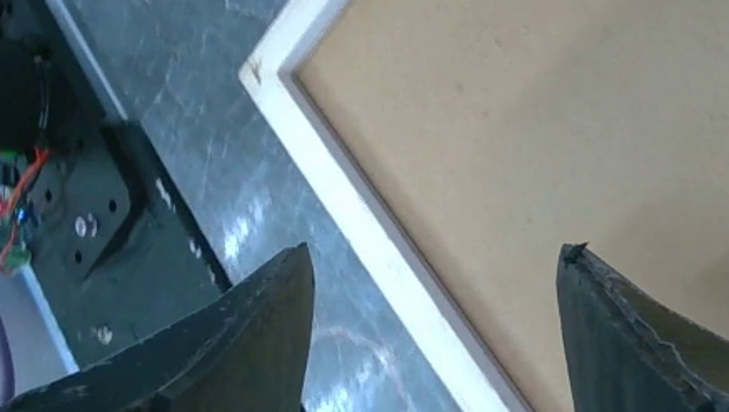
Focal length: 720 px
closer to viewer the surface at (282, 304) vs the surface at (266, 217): the surface at (282, 304)
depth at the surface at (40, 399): 0.08 m
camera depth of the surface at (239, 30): 0.31 m
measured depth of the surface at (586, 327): 0.12 m
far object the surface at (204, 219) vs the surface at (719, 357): the surface at (204, 219)
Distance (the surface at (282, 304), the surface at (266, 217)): 0.19 m
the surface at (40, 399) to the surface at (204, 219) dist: 0.26 m
